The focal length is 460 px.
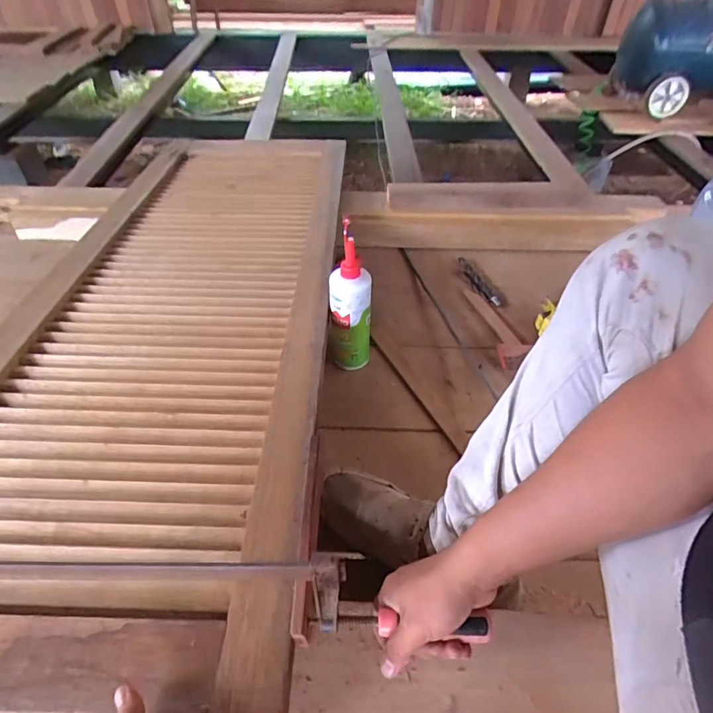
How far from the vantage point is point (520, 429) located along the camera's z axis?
0.48m

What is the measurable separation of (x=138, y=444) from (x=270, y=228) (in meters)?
0.57

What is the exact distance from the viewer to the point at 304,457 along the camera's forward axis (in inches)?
22.10

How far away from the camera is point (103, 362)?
0.67 meters

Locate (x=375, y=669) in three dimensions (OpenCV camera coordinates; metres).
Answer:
(0.018, 0.296, 0.439)

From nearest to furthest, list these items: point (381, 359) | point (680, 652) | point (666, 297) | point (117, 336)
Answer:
point (680, 652), point (666, 297), point (117, 336), point (381, 359)

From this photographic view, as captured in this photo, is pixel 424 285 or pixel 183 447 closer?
pixel 183 447

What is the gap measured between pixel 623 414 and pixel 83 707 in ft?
1.59

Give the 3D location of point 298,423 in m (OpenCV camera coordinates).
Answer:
(-0.076, 0.088, 0.606)

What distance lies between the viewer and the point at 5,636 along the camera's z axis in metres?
0.41

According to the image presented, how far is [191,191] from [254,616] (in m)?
0.98

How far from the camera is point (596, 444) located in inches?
14.26

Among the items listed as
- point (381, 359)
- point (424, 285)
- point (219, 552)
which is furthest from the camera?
point (424, 285)

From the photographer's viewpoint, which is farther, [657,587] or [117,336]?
[117,336]

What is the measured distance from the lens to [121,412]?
0.60 metres

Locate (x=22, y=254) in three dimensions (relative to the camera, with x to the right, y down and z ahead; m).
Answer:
(-0.782, -0.240, 1.089)

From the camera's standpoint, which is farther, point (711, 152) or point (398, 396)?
point (711, 152)

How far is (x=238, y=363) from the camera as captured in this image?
0.68 meters

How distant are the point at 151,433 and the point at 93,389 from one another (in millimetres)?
127

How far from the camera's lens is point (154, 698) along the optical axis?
0.38 meters

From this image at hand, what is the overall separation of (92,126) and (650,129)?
2449 millimetres

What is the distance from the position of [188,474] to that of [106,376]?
0.22m

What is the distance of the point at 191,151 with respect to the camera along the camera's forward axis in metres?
1.30
